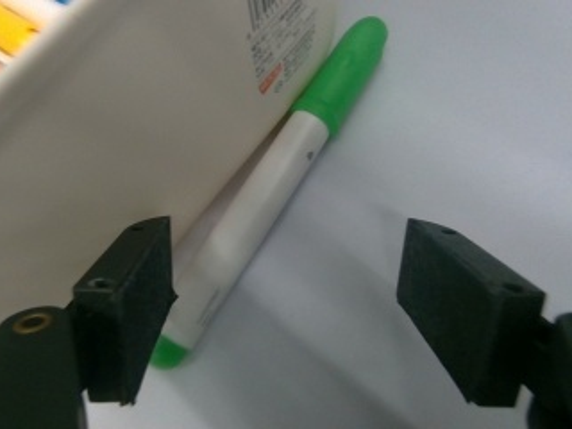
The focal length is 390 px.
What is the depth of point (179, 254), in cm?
12.8
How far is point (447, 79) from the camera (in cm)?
13.7
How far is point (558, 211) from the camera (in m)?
0.11
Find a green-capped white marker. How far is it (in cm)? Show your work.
Location: (320, 109)
Edges: (247, 179), (284, 204)
Size in pixels = sqrt((284 - 247)^2 + (204 - 179)^2) = 45 px
Physical size ≈ 1.4 cm
Distance from the camera = focal length * physical size / size in pixels = 390 * 1.4 / 45 = 12.1 cm
